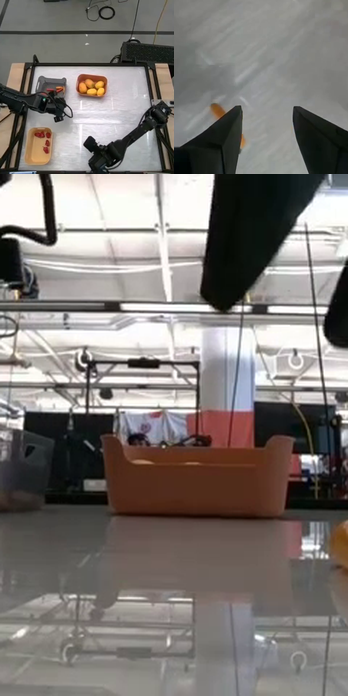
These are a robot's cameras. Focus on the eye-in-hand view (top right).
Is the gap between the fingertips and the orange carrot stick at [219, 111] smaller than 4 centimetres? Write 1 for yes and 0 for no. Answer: 0
